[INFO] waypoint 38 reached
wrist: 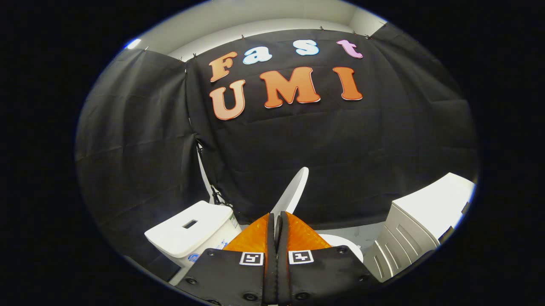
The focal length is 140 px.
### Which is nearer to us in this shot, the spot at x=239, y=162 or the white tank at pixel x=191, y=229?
the white tank at pixel x=191, y=229

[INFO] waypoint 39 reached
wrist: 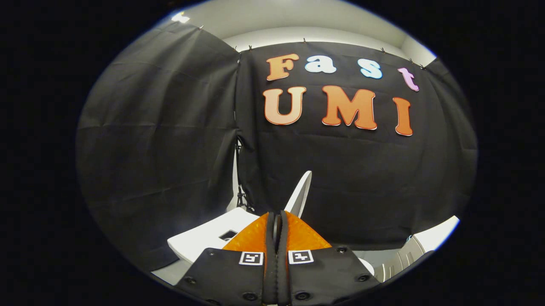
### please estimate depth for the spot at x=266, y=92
42.1 inches

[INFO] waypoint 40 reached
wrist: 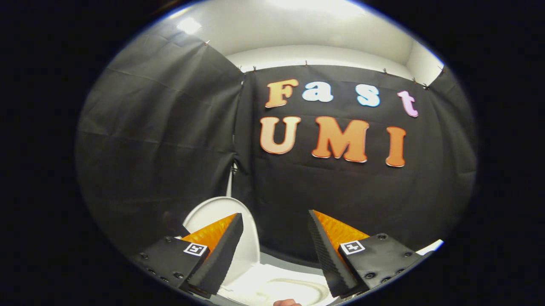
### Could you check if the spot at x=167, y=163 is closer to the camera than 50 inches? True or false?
true

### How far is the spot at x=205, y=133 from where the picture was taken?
38.8 inches

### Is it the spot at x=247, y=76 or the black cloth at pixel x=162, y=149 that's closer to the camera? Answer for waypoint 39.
the black cloth at pixel x=162, y=149

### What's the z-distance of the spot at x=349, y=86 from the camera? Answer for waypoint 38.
30.4 inches

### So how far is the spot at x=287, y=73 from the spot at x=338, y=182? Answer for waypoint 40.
49.5 inches

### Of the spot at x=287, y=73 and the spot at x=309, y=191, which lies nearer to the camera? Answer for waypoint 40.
the spot at x=309, y=191

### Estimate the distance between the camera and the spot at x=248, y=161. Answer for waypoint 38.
44.2 inches

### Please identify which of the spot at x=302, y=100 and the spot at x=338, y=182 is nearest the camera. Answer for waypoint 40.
the spot at x=338, y=182

